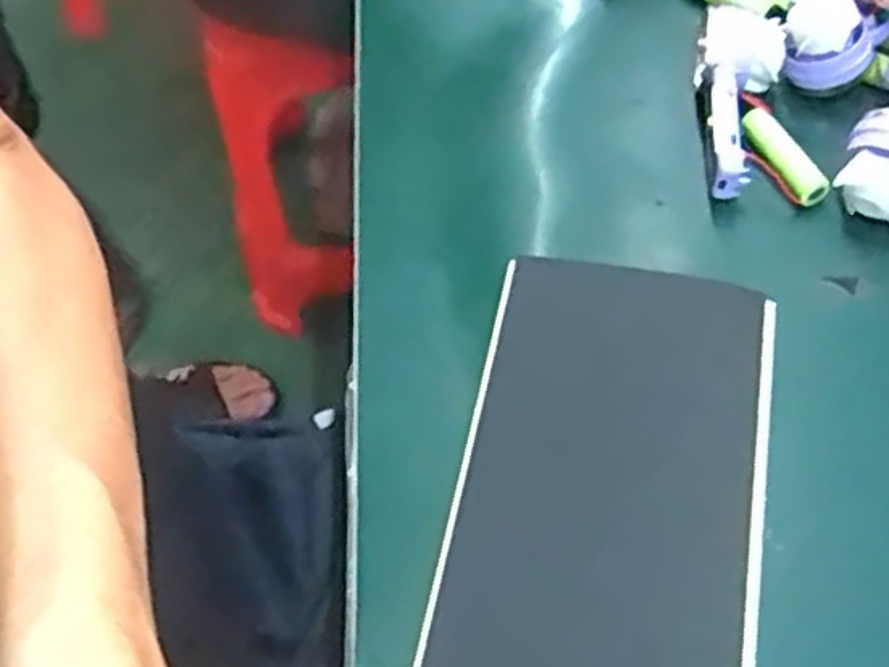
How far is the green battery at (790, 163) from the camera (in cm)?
45.0
